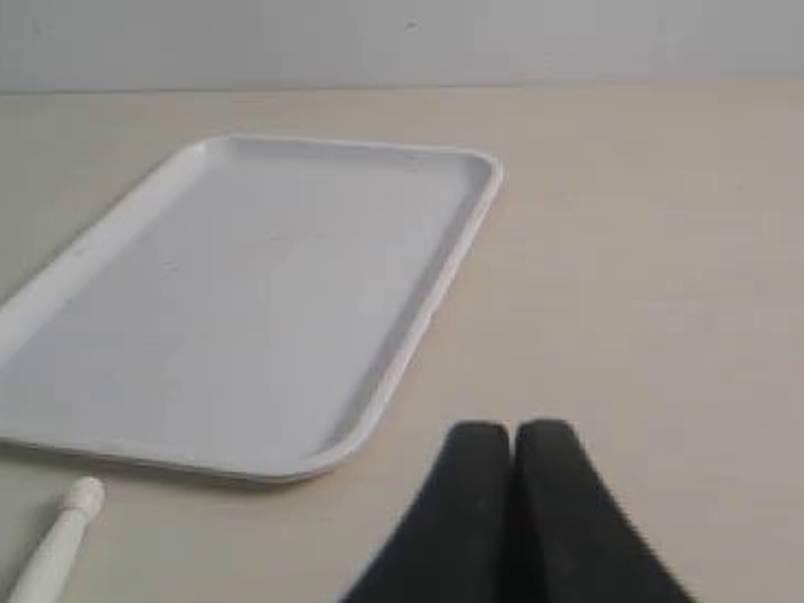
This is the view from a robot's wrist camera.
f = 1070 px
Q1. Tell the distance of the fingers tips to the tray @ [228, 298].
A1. ~39.6 centimetres

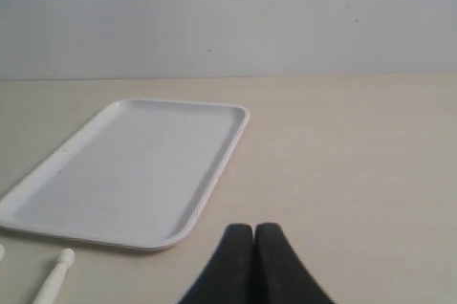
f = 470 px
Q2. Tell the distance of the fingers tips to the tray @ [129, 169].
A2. ~39.6 centimetres

